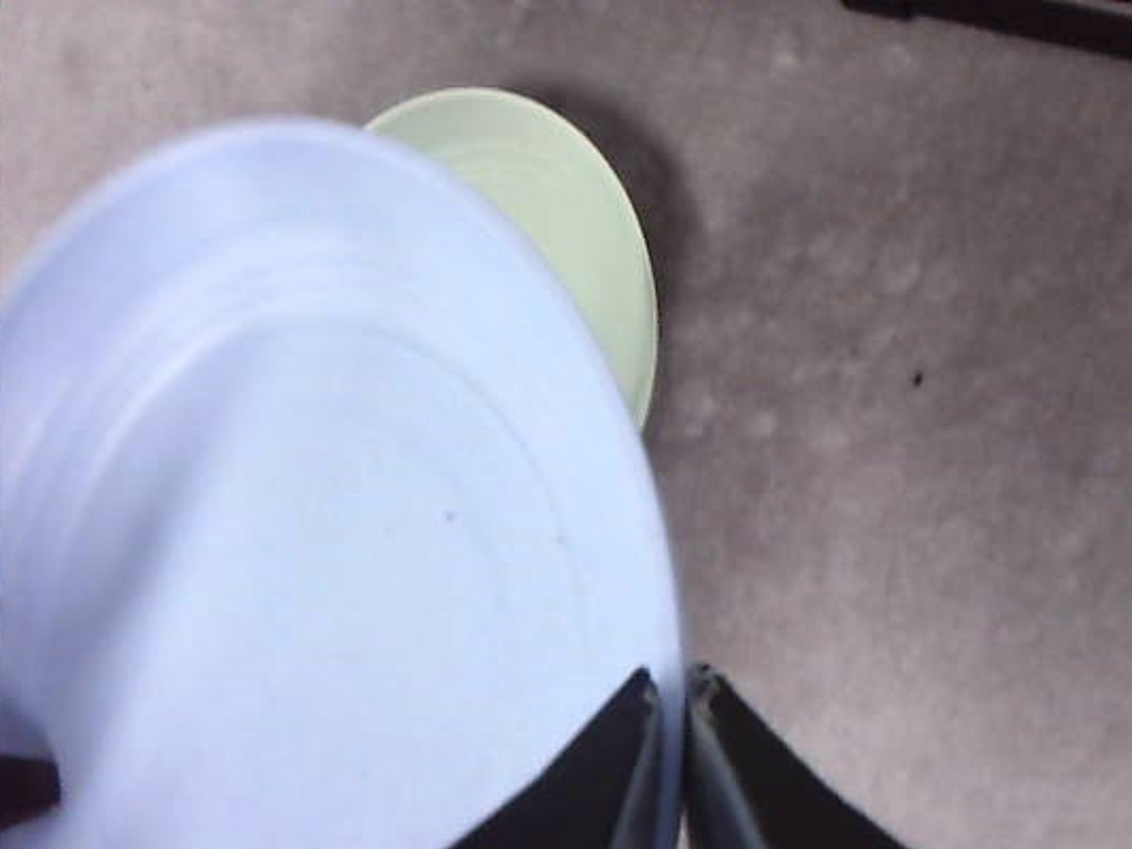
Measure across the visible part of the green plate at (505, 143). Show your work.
Real size ≈ 12.9 cm
Opposite edges: (438, 92), (657, 330)
Apparent size = √((657 − 438)² + (330 − 92)²) = 323 px
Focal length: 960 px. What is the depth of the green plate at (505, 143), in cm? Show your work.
Distance = focal length × real size / apparent size = 960 × 12.9 / 323 = 38.3 cm
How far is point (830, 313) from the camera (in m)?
0.329
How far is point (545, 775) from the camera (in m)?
0.098
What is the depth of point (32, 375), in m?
0.196
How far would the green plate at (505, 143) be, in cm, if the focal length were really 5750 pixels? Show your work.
Distance = focal length × real size / apparent size = 5750 × 12.9 / 323 = 229.6 cm
